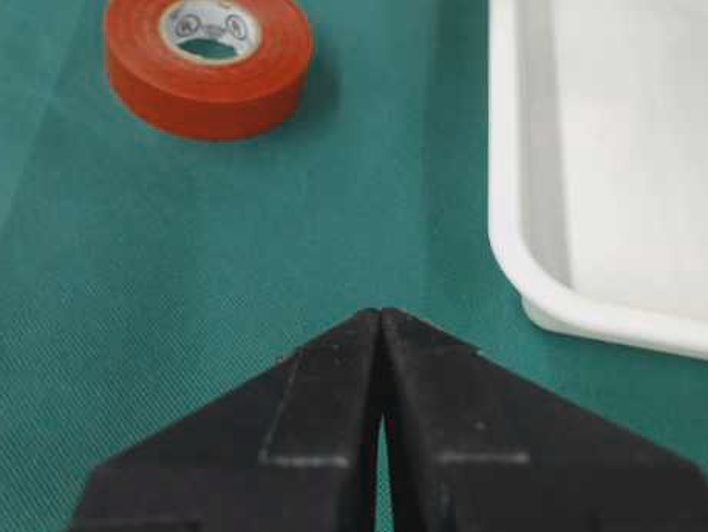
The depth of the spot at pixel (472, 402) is 10.1 cm.
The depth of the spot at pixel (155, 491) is 8.0 cm.
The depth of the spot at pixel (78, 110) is 34.3 cm.
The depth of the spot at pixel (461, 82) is 39.0 cm.
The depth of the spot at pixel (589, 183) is 36.8 cm.
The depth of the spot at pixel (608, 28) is 42.9 cm.
